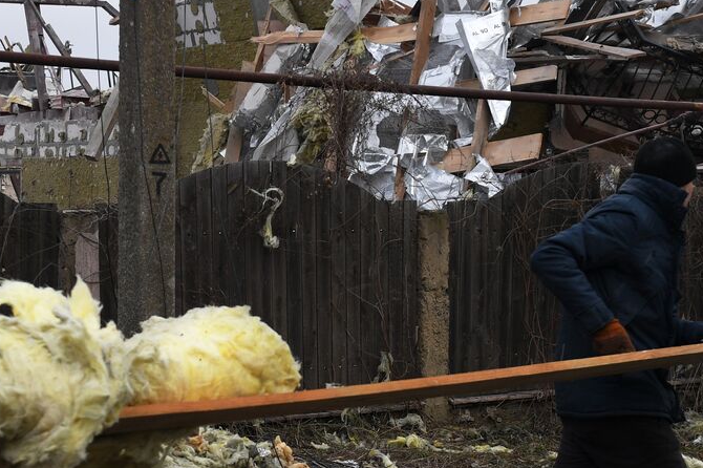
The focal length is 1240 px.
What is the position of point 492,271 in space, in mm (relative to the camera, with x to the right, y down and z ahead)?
(1071, 284, 9528)

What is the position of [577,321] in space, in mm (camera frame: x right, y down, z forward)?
(818, 318, 4547)

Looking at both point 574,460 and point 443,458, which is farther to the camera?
point 443,458

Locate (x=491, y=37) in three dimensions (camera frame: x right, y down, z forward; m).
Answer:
(1.41, -1.99, 12.67)

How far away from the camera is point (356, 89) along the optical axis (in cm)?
902

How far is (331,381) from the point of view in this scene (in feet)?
28.8

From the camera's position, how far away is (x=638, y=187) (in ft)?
15.8

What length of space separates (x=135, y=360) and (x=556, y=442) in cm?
597

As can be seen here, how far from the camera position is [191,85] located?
50.9ft

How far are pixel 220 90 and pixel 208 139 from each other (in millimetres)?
1772

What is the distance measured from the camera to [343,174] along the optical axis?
9097mm

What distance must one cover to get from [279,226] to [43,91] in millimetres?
18718

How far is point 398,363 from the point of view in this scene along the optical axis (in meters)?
9.07

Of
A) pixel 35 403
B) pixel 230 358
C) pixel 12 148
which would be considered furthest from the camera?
pixel 12 148

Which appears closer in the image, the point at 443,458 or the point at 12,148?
the point at 443,458

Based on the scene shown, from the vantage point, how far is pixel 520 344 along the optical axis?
9680 millimetres

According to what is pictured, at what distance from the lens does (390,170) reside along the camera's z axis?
1226cm

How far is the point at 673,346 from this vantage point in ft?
15.0

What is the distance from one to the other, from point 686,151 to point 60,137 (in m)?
19.8

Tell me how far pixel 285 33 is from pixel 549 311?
5.37 m

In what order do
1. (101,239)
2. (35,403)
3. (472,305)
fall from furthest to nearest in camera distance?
(472,305), (101,239), (35,403)

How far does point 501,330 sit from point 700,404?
1.94 metres
